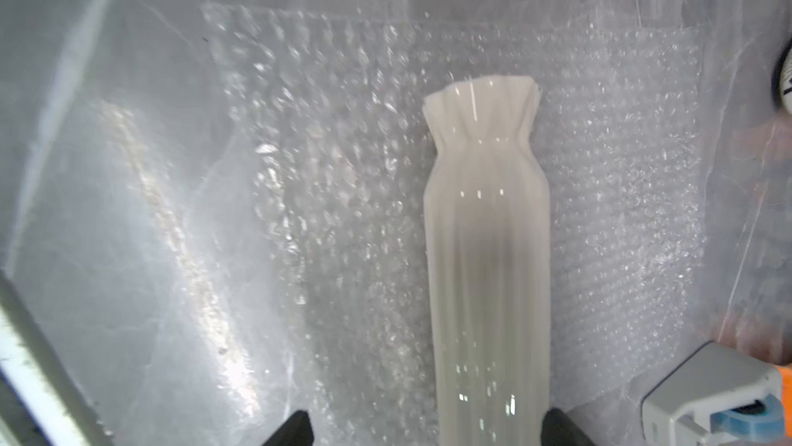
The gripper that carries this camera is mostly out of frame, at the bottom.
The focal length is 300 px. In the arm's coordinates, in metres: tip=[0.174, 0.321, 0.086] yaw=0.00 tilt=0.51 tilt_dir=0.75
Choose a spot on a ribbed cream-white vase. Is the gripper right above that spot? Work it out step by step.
Ribbed cream-white vase: pixel (486, 274)
Spot straight below the gripper: (367, 337)
Gap right in the image ≈ 0.045 m
Gap up in the image ≈ 0.038 m
Image right, in the arm's axes = (cos(yaw), sin(yaw)) = (cos(0.00), sin(0.00)) = (1.000, 0.000)
Image up, in the arm's axes = (-sin(yaw), cos(yaw)) = (0.000, 1.000)
Move = gap right · image right + gap up · image up = 0.045 · (1.000, 0.000) + 0.038 · (0.000, 1.000) = (0.045, 0.038) m
Target = tip + move = (0.174, 0.321) + (0.045, 0.038) = (0.219, 0.359) m
Distance to move = √(0.045² + 0.038²) = 0.059 m
Lined up (within 0.02 m)? 0.059 ≥ 0.02, so no
